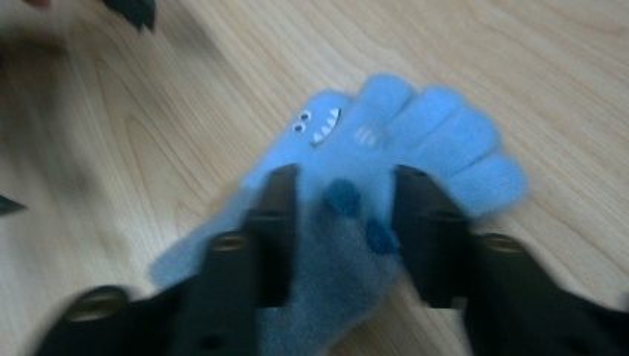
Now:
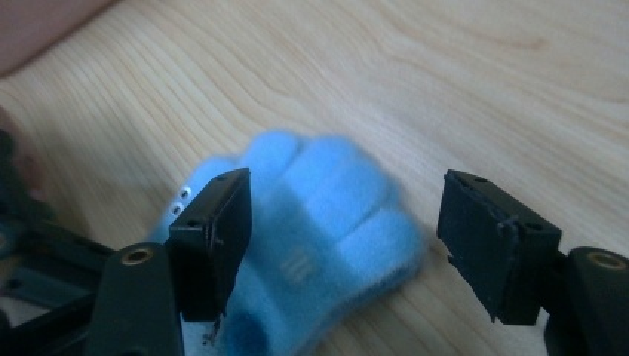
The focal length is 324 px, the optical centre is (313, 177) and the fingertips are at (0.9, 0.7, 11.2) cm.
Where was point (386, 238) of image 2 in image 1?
[500, 176]
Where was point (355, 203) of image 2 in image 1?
[471, 145]
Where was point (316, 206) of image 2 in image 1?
[435, 142]
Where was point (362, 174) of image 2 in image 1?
[478, 123]
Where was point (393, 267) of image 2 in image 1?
[504, 200]
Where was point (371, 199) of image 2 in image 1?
[485, 145]
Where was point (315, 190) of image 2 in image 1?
[434, 129]
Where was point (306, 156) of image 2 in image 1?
[423, 100]
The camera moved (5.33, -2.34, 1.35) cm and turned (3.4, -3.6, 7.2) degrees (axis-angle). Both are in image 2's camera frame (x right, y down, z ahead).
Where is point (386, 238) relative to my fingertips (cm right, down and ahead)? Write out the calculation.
In image 1: (500, 176)
Lens distortion: small
With the camera's turn undone = (500, 176) rotated by (-3.4, 3.6, -7.2) degrees = (528, 170)
Shift in x = 528 − 386 = 142 px
Pixels from centre = 528 − 313 = 215 px
Depth = (focal length × move right − pixels from centre × move ahead) ÷ shift = (324 × 5.33 − 215 × 1.35) ÷ 142 = (1726.92 − 290.25) ÷ 142 = 1436.67 ÷ 142 = 10.1 cm
Right of the camera = (x − centre x) × depth ÷ focal length = (386 − 313) × 10.1 ÷ 324 = 2.3 cm
Down from the camera = (y − centre y) × depth ÷ focal length = (238 − 177) × 10.1 ÷ 324 = 1.9 cm
From the fingertips = (right, down, depth) − fingertips = (2.3, 1.9, 10.1) − (0.9, 0.7, 11.2) = (1.4, 1.2, -1.1) cm
Between the fingers? yes
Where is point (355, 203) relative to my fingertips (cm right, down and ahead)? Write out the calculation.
In image 1: (471, 145)
Lens distortion: small
With the camera's turn undone = (471, 145) rotated by (-3.4, 3.6, -7.2) degrees = (492, 142)
Shift in x = 492 − 355 = 137 px
Pixels from centre = 492 − 313 = 179 px
Depth = (focal length × move right − pixels from centre × move ahead) ÷ shift = (324 × 5.33 − 179 × 1.35) ÷ 137 = (1726.92 − 241.65) ÷ 137 = 1485.27 ÷ 137 = 10.8 cm
Right of the camera = (x − centre x) × depth ÷ focal length = (355 − 313) × 10.8 ÷ 324 = 1.4 cm
Down from the camera = (y − centre y) × depth ÷ focal length = (203 − 177) × 10.8 ÷ 324 = 0.9 cm
From the fingertips = (right, down, depth) − fingertips = (1.4, 0.9, 10.8) − (0.9, 0.7, 11.2) = (0.5, 0.2, -0.4) cm
Between the fingers? yes
